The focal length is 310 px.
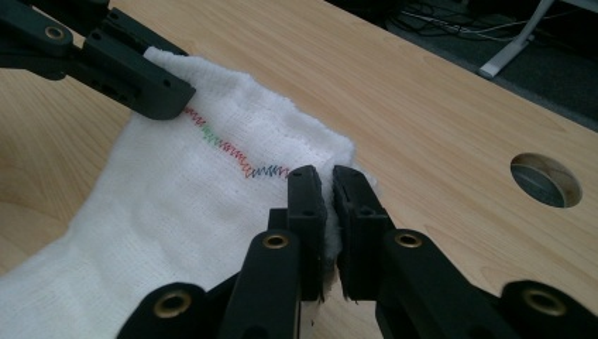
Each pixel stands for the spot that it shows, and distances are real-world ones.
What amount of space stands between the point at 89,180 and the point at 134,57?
128 millimetres

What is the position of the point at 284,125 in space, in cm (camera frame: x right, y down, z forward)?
(-0.5, -1.6, 10.8)

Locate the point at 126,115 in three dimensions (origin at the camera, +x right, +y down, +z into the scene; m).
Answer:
(-0.135, -0.042, 0.240)

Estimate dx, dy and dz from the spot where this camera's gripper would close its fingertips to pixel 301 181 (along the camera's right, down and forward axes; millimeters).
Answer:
(-8, -3, -25)

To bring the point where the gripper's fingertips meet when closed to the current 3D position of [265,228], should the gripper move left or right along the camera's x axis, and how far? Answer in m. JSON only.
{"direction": "left", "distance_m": 0.019}

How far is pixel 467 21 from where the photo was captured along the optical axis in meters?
1.68

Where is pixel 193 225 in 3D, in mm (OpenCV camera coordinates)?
(-40, 21, 116)

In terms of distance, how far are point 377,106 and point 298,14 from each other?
16.2 cm

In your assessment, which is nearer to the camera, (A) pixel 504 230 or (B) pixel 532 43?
(A) pixel 504 230

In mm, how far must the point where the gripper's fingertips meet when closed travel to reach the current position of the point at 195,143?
52

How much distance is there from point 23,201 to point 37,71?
0.422 feet

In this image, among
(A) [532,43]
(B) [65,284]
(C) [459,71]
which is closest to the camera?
(B) [65,284]

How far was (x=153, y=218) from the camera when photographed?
129 mm

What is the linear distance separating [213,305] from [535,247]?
21.8cm

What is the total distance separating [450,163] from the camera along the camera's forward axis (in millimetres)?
232

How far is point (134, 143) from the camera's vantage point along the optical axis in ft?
0.45

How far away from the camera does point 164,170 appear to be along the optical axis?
0.417 ft

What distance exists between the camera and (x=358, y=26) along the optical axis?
341mm

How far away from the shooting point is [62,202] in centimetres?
19.2

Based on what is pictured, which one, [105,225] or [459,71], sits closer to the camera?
[105,225]

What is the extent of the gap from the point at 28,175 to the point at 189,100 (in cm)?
16.4

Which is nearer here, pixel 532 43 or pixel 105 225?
pixel 105 225

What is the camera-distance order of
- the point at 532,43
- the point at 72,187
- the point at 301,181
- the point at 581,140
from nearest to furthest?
the point at 301,181 → the point at 72,187 → the point at 581,140 → the point at 532,43

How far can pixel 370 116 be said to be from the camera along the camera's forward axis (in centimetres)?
25.7

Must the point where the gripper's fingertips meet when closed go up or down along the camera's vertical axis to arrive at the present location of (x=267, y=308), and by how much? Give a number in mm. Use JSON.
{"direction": "down", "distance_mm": 16}

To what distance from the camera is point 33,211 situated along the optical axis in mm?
188

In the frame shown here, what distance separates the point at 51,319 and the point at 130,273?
0.04m
